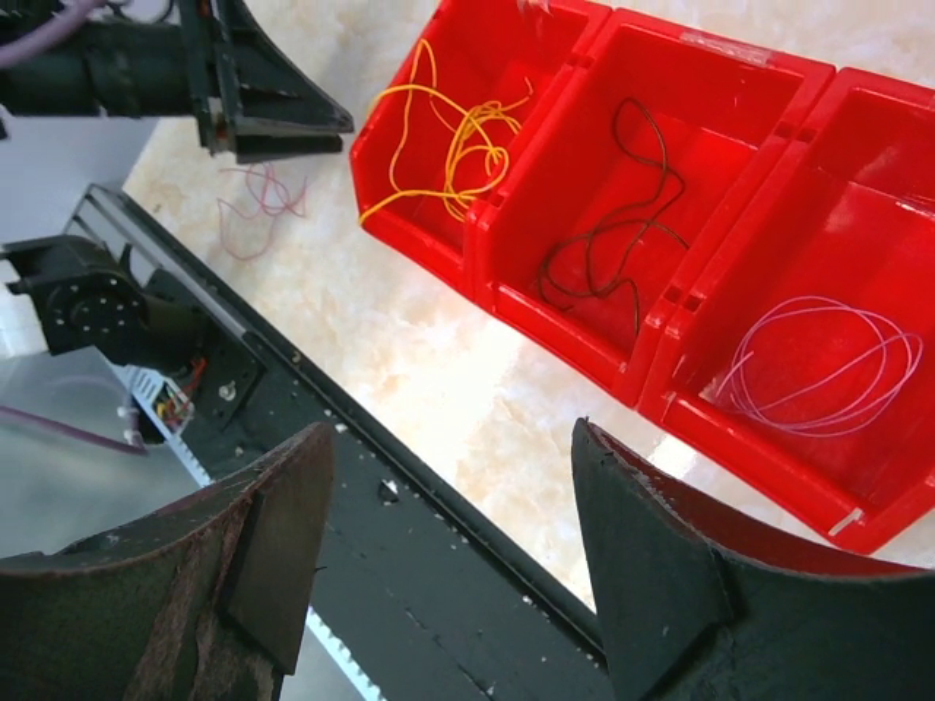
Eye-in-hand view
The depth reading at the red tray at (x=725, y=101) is 30.4 cm.
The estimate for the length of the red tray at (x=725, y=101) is 17.7 cm.
